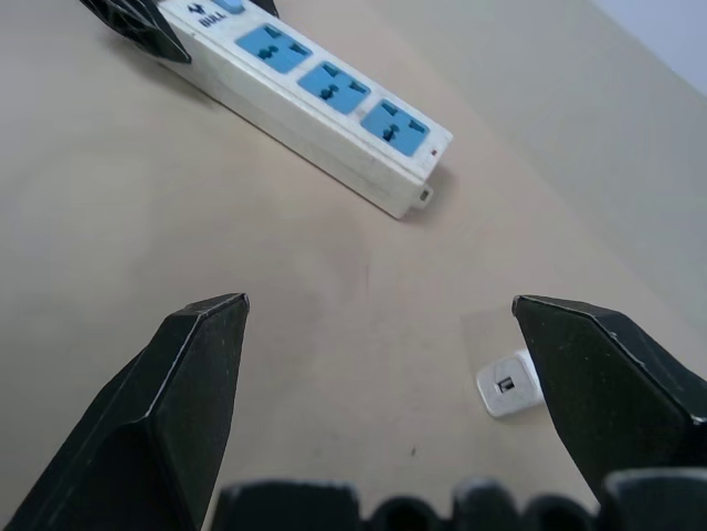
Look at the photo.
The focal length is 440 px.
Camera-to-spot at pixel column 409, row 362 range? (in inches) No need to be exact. 8 in
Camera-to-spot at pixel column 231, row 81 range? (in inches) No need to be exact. 9 in
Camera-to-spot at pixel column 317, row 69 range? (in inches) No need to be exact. 9 in
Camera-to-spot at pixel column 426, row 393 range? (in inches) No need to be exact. 8 in
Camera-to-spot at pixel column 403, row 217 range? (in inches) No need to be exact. 10 in
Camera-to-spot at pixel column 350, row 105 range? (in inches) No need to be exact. 9 in
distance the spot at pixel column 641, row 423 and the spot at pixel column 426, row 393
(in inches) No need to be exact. 6 in
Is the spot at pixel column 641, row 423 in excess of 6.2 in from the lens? No
